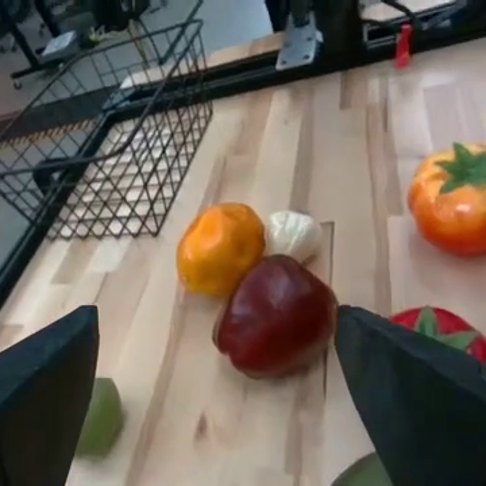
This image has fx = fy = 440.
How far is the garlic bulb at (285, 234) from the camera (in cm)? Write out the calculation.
Physical span ≈ 4.6 cm
Endpoints: (267, 229), (320, 243)
Span in the image = √((320 - 267)² + (243 - 229)²) = 55 px
Depth = focal length · physical span / span in the image = 440 · 4.6 / 55 = 36.8 cm
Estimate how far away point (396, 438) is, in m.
0.081
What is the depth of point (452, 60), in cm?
49.3
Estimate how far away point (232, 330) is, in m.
0.290
